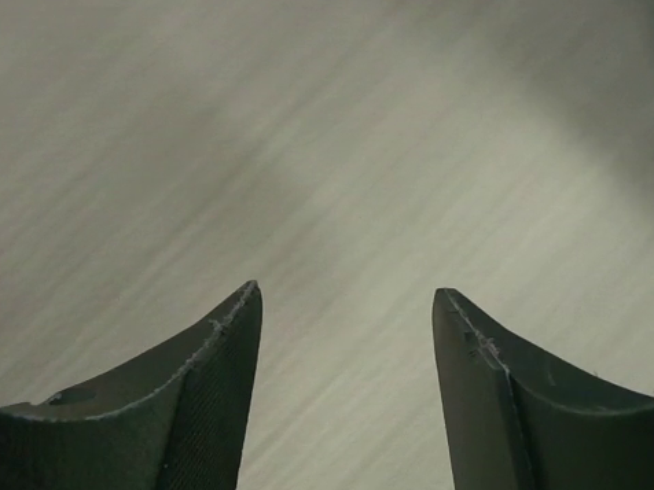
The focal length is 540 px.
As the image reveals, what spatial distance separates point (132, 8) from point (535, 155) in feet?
1.030

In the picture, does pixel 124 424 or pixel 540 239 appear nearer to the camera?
pixel 124 424

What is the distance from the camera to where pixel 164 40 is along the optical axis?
0.389m

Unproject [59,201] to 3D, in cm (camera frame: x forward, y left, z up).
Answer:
(39.3, 18.9, 3.1)

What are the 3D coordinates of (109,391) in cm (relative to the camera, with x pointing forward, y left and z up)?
(8.1, 3.1, -2.1)

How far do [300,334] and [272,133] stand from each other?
0.147 metres

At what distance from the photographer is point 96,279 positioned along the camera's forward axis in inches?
15.56

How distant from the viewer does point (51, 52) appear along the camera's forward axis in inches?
15.29

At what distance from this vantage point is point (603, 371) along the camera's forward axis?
405 mm

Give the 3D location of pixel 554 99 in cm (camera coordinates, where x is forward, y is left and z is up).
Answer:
(39.6, -17.3, 11.1)

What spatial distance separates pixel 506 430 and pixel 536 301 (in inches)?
13.71

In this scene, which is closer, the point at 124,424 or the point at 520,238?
the point at 124,424

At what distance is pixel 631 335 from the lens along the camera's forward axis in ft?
1.326

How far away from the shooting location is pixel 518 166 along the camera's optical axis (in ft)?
1.305

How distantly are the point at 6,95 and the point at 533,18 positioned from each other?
1.274 ft

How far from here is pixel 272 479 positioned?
0.403 meters

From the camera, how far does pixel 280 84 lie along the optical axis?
392mm

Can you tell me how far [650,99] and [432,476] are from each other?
0.335 meters

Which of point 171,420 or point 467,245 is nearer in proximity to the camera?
point 171,420

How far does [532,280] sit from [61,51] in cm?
38.2

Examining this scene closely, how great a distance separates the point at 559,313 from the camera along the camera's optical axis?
403 millimetres
